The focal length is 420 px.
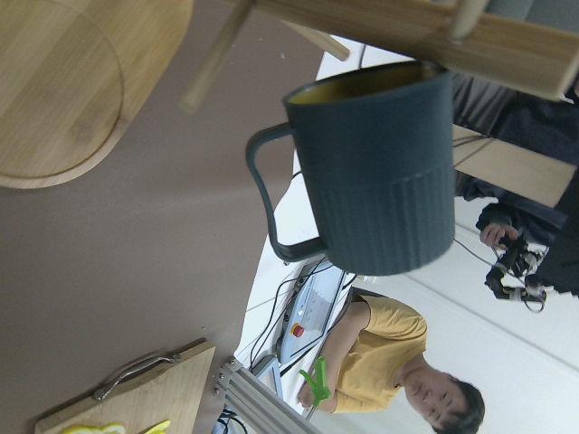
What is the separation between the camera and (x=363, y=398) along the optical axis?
1574 millimetres

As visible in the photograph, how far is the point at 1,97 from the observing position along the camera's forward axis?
0.900ft

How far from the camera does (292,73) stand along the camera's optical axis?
51.9 centimetres

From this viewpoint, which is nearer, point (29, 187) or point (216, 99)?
point (29, 187)

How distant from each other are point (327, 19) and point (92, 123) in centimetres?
21.8

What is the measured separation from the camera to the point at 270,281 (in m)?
0.915

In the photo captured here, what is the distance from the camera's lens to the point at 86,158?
0.343 meters

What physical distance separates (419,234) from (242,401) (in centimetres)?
54.6

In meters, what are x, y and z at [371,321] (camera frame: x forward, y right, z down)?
(1.439, 0.278, 0.349)

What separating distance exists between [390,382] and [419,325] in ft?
0.834

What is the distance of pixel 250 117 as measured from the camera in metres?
0.490

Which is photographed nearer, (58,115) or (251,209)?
(58,115)

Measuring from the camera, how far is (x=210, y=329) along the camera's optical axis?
0.611 m

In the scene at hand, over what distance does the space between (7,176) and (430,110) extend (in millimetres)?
286

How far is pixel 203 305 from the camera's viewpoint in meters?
0.571

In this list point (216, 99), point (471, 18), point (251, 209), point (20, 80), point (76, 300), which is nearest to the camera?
point (471, 18)

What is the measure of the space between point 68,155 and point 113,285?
15.5 centimetres

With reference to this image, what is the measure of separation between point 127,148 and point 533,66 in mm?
320

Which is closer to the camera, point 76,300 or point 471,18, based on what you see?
point 471,18

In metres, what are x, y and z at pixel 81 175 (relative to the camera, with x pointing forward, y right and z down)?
(0.351, -0.174, -0.037)

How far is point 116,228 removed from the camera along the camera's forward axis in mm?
403

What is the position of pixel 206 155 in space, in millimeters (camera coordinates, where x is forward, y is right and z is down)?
(459, -91, -70)

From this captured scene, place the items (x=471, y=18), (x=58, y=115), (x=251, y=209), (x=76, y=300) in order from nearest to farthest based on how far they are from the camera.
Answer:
(x=471, y=18) < (x=58, y=115) < (x=76, y=300) < (x=251, y=209)
